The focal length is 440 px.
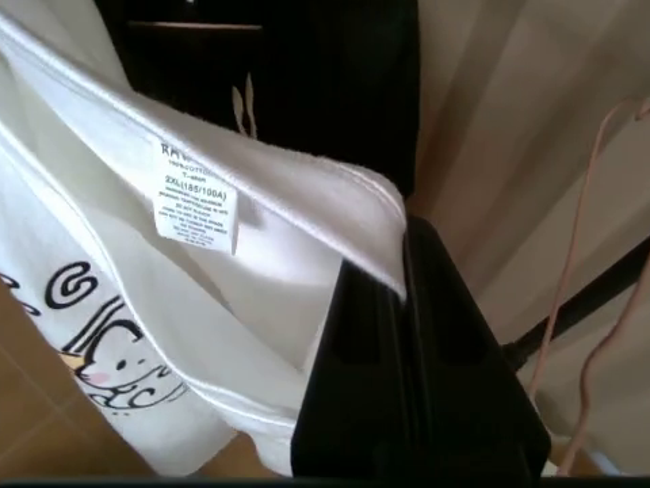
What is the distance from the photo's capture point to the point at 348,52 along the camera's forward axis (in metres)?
0.504

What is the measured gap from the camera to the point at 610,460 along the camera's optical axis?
118.1 cm

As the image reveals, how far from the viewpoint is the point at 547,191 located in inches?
30.05

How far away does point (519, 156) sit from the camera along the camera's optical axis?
791 mm

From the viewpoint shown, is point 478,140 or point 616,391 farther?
point 616,391

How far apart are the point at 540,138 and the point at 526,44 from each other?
0.567ft

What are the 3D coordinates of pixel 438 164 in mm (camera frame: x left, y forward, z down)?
(-236, 902, -165)

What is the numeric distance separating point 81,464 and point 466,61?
4.118 ft

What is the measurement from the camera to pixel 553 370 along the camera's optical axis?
43.10 inches

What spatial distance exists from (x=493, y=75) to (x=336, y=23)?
1.091ft

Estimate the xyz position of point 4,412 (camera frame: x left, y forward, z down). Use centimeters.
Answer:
(80.1, 116.0, 42.4)

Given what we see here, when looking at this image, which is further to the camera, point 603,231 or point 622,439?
point 622,439

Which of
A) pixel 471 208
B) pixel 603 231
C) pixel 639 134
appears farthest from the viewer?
pixel 471 208

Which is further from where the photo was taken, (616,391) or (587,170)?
(616,391)

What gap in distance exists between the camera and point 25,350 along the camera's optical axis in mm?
1247

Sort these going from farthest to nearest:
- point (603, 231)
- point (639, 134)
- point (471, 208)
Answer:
point (471, 208) → point (603, 231) → point (639, 134)

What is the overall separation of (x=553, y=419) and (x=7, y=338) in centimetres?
155.2

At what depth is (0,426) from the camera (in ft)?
3.743

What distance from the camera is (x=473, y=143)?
79.9cm

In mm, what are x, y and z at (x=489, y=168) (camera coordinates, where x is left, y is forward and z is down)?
(-323, 840, -147)

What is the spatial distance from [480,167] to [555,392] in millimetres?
713

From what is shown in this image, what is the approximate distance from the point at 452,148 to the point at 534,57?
23.0 centimetres

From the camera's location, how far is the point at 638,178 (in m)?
0.646
